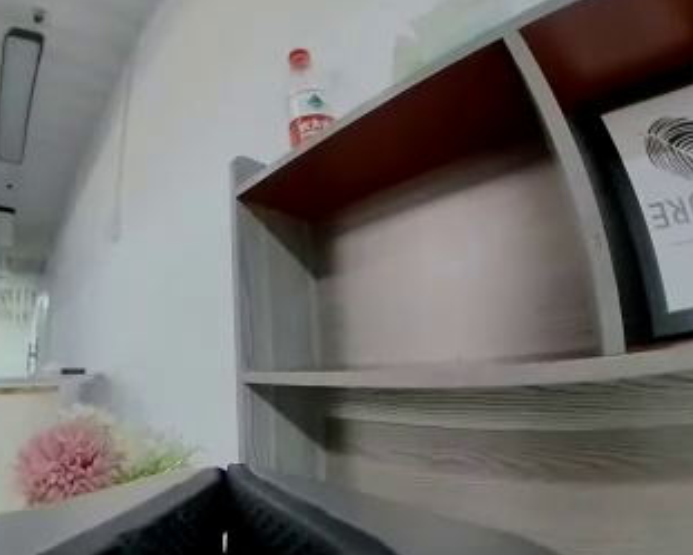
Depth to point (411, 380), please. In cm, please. 24.6
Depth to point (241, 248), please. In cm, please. 40.9
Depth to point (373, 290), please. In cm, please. 44.5
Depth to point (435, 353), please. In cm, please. 38.8
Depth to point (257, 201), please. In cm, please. 44.2
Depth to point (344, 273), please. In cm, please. 47.4
